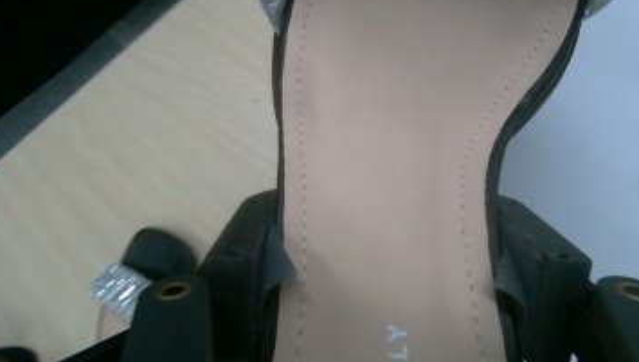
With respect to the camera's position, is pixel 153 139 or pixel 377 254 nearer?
pixel 377 254

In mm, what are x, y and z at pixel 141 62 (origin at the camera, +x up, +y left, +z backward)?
(134, 201, -456)

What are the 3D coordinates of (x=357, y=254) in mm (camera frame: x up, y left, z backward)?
(-16, -8, -83)

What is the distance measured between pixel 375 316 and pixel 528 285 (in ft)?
0.099

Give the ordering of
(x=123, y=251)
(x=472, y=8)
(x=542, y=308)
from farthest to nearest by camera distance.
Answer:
(x=123, y=251)
(x=472, y=8)
(x=542, y=308)

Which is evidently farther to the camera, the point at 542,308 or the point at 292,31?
the point at 292,31

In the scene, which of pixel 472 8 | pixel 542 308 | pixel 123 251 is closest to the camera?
pixel 542 308

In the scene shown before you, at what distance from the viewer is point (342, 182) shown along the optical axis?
0.293 feet

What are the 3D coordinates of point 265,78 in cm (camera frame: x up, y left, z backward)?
(10.7, 5.6, -41.5)

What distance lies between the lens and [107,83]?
1.497 feet

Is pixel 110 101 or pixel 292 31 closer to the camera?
pixel 292 31

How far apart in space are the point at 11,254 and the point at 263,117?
28.6 centimetres

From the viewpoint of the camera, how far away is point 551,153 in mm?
324

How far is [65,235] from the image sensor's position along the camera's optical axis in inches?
15.75

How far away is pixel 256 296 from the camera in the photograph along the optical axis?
0.241 feet

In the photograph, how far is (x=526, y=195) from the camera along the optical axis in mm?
317

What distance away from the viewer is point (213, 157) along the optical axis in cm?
39.7

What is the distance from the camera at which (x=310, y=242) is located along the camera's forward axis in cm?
8.5

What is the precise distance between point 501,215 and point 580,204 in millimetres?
280

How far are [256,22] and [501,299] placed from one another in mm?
431

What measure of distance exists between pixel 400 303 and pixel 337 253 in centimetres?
1.7

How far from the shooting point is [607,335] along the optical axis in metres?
0.056

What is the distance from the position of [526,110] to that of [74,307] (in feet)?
1.366
